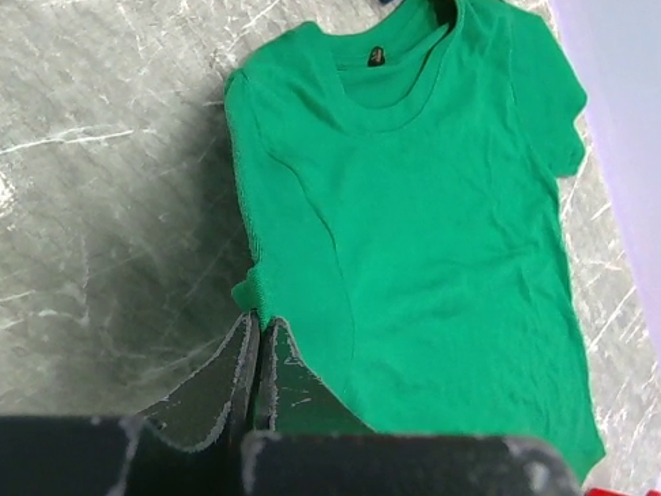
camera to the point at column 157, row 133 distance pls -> 28.9 cm.
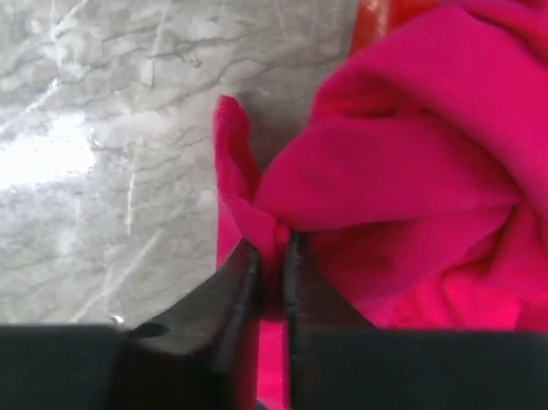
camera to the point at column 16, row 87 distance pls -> 19.4 cm.
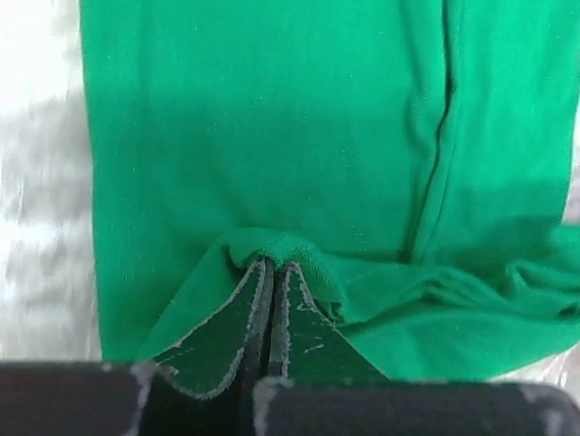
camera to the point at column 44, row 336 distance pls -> 16.3 cm.
